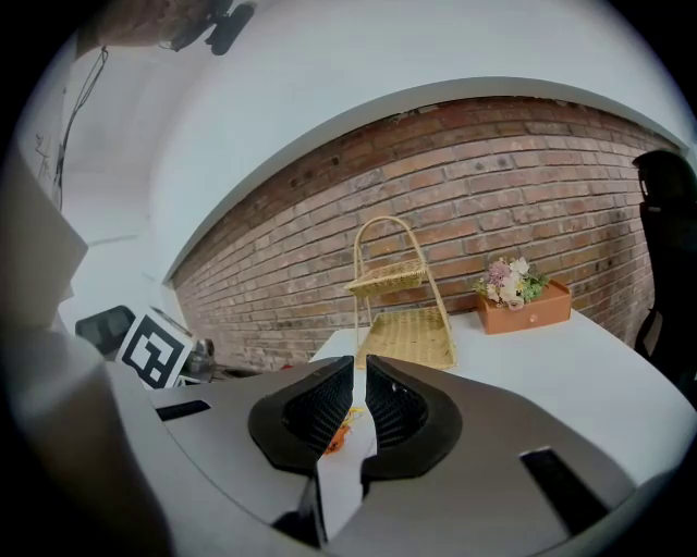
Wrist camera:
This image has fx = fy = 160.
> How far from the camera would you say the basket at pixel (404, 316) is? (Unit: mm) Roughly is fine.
511
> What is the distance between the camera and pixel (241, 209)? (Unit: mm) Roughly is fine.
718
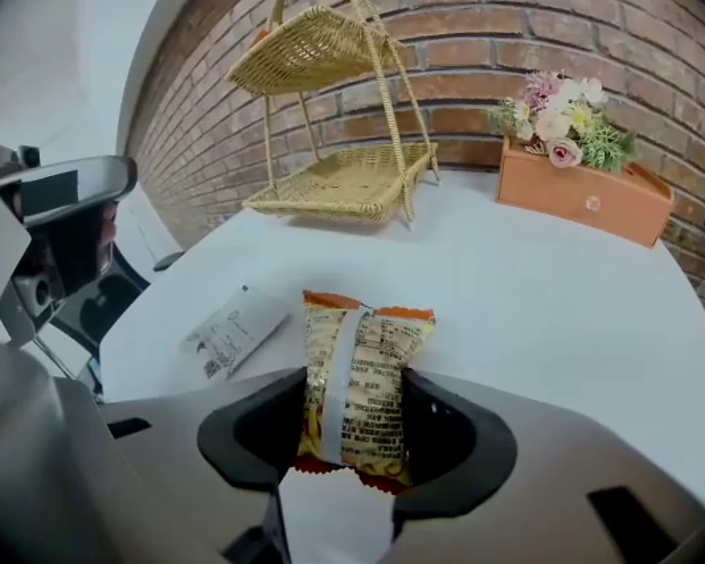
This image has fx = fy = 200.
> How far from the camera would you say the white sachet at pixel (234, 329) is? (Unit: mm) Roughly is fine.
158
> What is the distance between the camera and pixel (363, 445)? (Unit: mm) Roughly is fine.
74
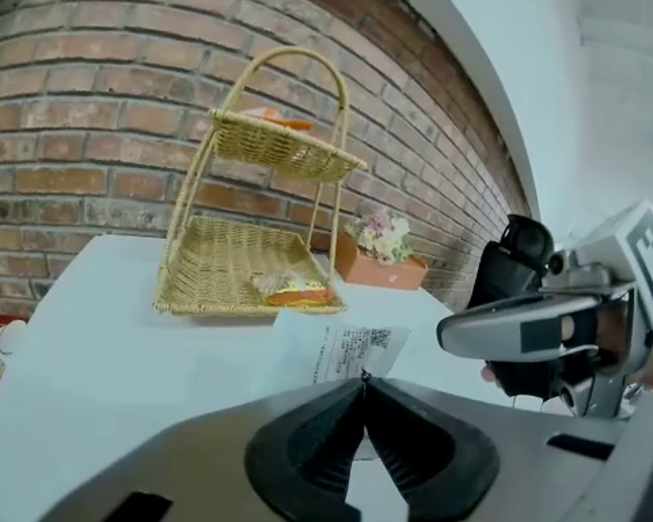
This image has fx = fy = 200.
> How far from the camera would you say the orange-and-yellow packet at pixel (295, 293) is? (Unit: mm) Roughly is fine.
225
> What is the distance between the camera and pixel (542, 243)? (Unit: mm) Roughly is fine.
539
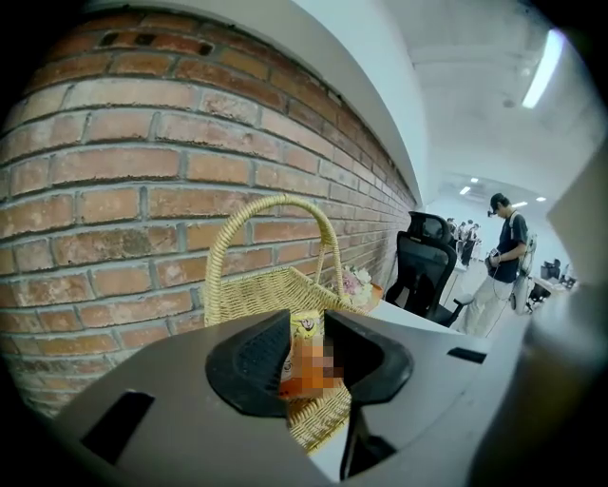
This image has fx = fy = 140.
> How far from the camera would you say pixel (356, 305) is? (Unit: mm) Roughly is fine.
366
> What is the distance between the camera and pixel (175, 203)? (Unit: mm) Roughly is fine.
171
